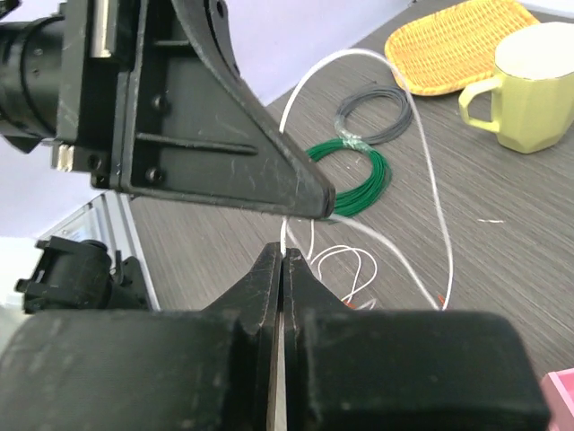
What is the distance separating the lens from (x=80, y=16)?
0.424ft

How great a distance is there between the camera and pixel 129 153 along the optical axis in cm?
13.9

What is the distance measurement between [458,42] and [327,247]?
1.285 ft

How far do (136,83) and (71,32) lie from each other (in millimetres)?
29

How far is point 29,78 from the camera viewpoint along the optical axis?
6.05 inches

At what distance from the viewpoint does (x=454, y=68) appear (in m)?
0.505

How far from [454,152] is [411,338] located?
17.86 inches

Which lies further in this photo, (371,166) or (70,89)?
(371,166)

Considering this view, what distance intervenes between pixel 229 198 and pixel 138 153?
4.0 centimetres

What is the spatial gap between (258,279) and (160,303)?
0.409 meters

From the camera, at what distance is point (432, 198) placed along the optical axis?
1.337ft

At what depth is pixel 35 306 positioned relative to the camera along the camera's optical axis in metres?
0.341

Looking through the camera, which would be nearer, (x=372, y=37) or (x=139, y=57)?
(x=139, y=57)

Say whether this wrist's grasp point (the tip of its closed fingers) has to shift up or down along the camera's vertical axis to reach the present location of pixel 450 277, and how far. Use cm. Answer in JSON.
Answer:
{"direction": "down", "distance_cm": 4.5}

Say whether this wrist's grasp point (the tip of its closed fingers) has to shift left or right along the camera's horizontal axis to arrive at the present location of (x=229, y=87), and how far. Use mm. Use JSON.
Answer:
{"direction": "left", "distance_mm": 21}

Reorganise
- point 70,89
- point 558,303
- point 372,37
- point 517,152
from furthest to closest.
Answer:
point 372,37
point 517,152
point 558,303
point 70,89

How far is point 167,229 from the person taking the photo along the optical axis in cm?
54.8

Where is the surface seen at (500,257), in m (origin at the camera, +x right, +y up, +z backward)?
(0.209, -0.041, -0.342)

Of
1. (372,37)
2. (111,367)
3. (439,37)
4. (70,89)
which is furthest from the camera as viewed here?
(372,37)

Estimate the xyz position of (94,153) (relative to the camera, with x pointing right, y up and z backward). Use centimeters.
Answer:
(-7.6, 2.4, -13.6)

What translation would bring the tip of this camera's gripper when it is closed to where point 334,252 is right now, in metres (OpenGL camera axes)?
(0.057, -0.026, -0.264)

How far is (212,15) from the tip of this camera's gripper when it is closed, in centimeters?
11.2

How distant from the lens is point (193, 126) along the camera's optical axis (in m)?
0.146

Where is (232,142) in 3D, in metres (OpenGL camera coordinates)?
(-0.023, 0.030, -0.144)

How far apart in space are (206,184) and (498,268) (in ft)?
1.017

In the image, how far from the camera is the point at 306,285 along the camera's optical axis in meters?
0.099
